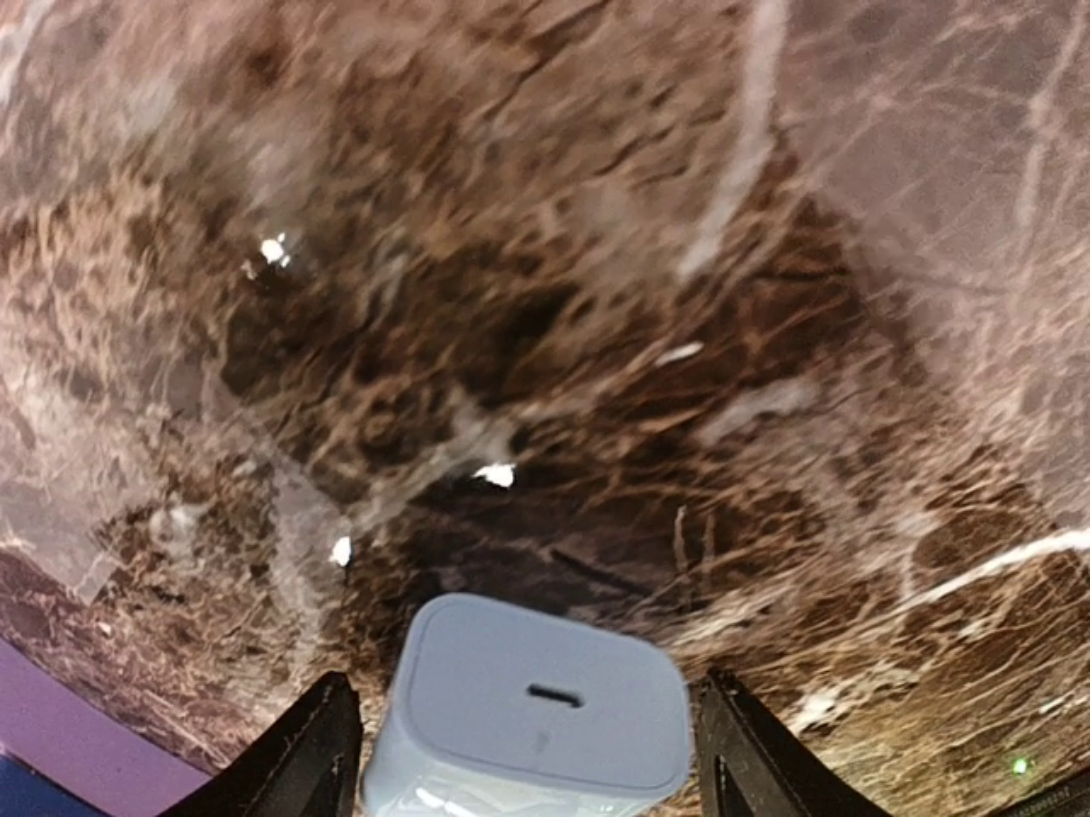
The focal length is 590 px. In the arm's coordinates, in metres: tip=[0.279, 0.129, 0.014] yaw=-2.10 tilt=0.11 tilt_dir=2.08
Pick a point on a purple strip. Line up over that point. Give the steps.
Purple strip: pixel (70, 749)
Spot straight below the gripper: (532, 691)
Offset right in the image ≈ -0.143 m
Offset up in the image ≈ -0.060 m
Image right, in the arm's axes = (cos(yaw), sin(yaw)) = (cos(-2.10), sin(-2.10)) = (-0.505, -0.863)
Image up, in the arm's axes = (-sin(yaw), cos(yaw)) = (0.863, -0.505)
Move = offset right × image right + offset up × image up = -0.143 × (-0.505, -0.863) + (-0.060) × (0.863, -0.505) = (0.020, 0.154) m
Goal = tip + move = (0.279, 0.129) + (0.020, 0.154) = (0.299, 0.283) m
Distance to move = √(0.020² + 0.154²) = 0.155 m
Lined up already (within 0.02 m)? 0.155 ≥ 0.02, so no
